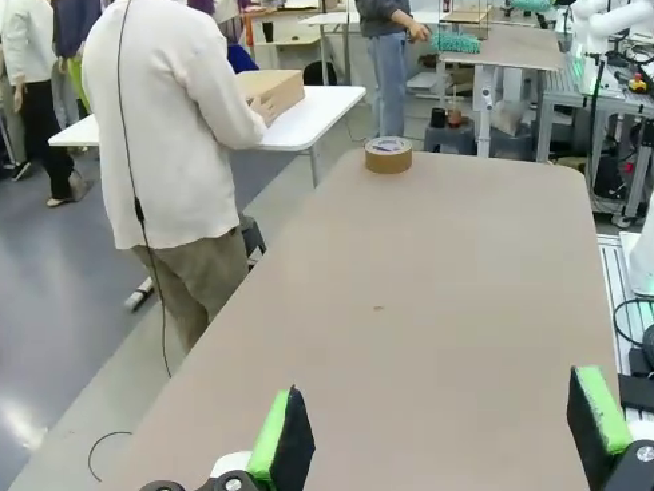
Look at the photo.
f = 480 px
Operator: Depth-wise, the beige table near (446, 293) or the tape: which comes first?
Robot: beige table
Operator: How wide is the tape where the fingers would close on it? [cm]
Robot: 11.1
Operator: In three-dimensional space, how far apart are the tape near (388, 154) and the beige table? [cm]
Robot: 44.3
